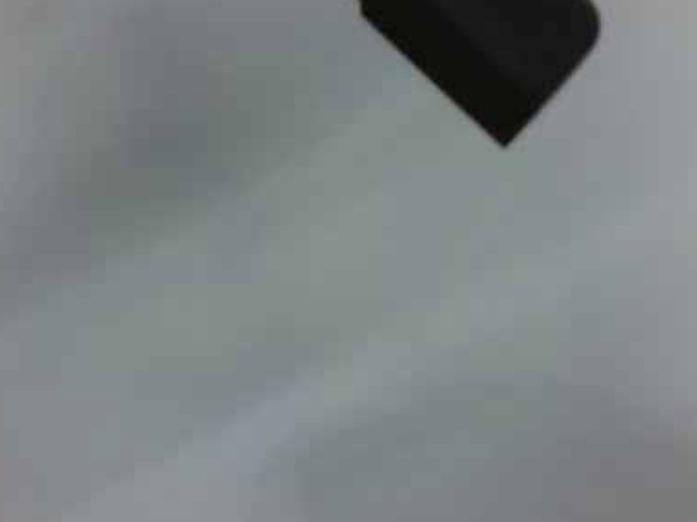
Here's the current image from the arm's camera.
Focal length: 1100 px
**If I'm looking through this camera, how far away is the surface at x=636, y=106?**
19.8 centimeters

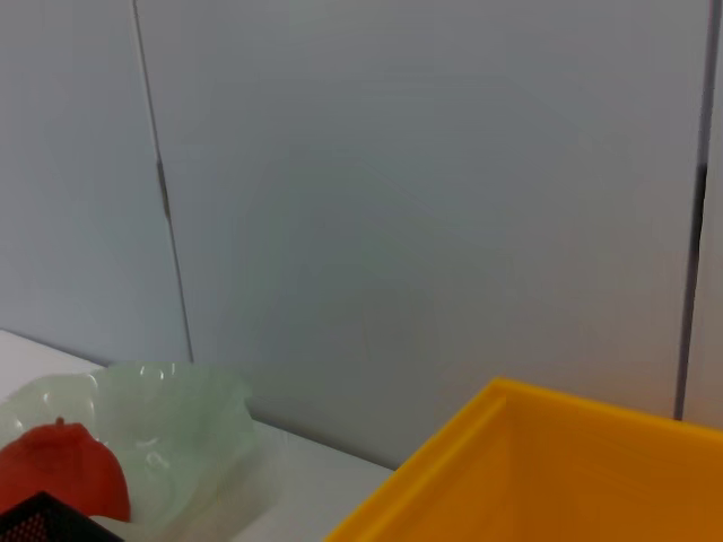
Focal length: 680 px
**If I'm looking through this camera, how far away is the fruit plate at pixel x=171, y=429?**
52.0 centimeters

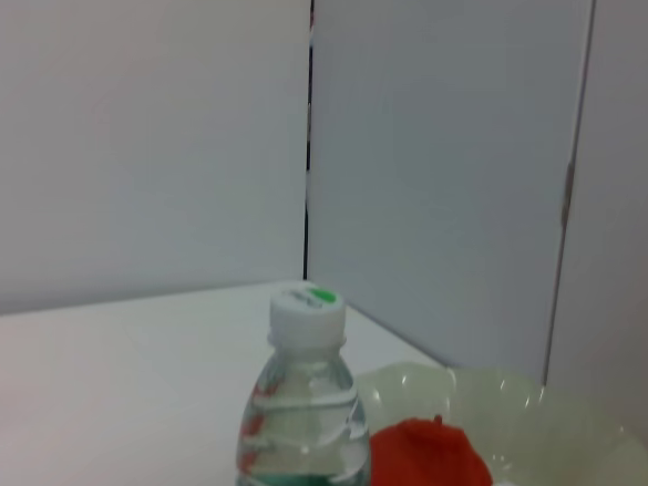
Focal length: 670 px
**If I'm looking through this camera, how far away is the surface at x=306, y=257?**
87.9 centimeters

